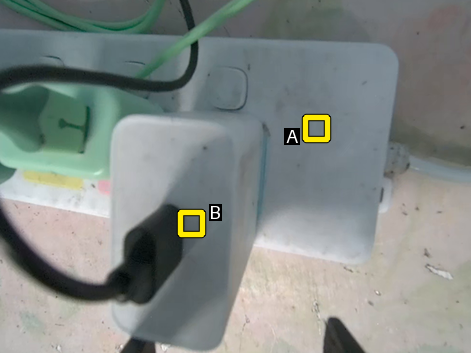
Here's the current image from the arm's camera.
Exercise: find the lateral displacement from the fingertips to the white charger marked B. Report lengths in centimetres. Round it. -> left 1cm
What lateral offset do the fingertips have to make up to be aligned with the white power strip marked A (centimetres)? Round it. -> right 3cm
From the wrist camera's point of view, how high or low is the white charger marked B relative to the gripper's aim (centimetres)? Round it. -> up 4cm
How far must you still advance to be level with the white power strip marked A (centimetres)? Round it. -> 5cm
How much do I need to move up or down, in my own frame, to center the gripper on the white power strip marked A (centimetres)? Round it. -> up 4cm
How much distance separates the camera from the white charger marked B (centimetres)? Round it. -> 7cm
